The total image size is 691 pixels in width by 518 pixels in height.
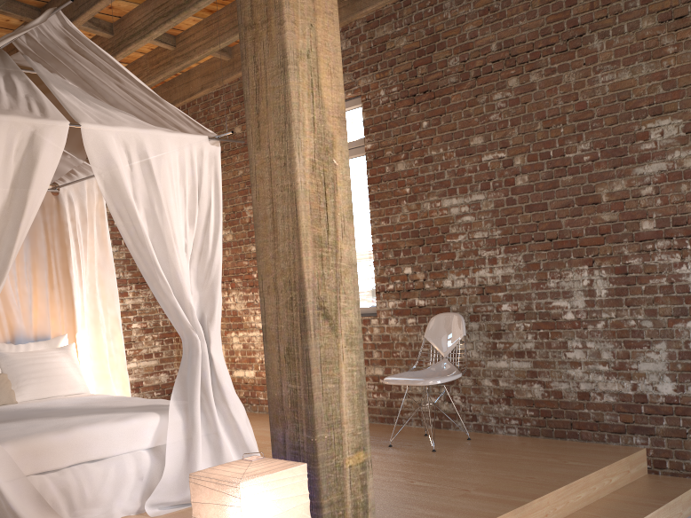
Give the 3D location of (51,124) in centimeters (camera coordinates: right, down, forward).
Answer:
(-148, -67, 409)

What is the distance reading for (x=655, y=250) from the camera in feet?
15.2

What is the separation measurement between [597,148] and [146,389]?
534 centimetres

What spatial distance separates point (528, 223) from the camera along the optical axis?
5278 millimetres

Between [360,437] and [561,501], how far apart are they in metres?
1.51

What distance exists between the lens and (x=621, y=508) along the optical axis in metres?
4.04

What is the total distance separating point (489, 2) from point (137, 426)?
3.61m

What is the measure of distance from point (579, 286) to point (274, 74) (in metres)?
2.80

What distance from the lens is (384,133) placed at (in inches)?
245

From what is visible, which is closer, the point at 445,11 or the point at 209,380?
the point at 209,380

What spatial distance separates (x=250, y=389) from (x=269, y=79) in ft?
16.2

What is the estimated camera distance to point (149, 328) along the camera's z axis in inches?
327

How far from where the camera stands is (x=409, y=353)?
6.08 metres

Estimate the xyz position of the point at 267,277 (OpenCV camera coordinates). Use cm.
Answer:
(-30, 7, 310)

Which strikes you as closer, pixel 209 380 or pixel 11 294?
pixel 209 380

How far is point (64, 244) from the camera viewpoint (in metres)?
6.42

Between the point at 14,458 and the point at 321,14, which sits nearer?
the point at 321,14

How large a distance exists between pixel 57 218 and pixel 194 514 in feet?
13.6

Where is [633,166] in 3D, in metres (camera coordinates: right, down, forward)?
(1.75, -0.57, 4.73)

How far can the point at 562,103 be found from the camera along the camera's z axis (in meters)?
5.07

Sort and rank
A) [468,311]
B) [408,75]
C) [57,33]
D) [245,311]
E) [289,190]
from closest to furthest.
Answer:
1. [289,190]
2. [57,33]
3. [468,311]
4. [408,75]
5. [245,311]

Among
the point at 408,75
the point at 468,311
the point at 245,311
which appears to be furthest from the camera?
the point at 245,311

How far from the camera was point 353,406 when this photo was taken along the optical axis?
306 cm
